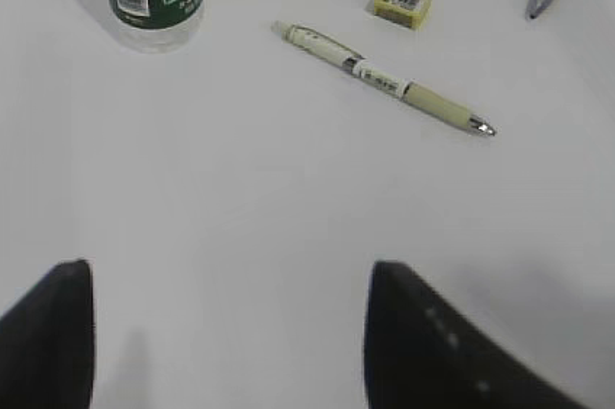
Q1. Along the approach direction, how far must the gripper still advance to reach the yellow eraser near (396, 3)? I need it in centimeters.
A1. Approximately 35.4cm.

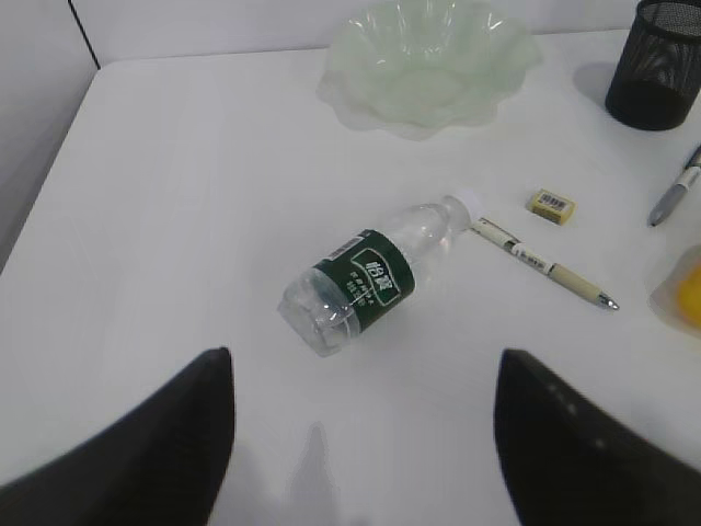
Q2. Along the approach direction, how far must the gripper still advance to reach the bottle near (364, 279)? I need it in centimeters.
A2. Approximately 23.4cm.

